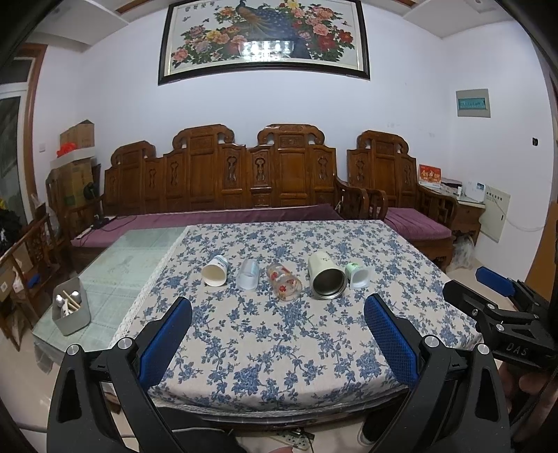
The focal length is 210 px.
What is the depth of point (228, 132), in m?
1.501
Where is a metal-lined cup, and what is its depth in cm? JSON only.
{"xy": [328, 279], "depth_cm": 53.2}
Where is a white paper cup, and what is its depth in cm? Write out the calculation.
Pixel: (213, 273)
Endpoints: (208, 263), (225, 281)
Size in pixels = sqrt((225 - 208)**2 + (281 - 263)**2) = 25 px
Physical size ~ 6.8 cm
Distance = focal length * physical size / size in pixels = 210 * 6.8 / 25 = 57.1 cm
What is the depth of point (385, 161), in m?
1.592
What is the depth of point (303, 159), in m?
1.579
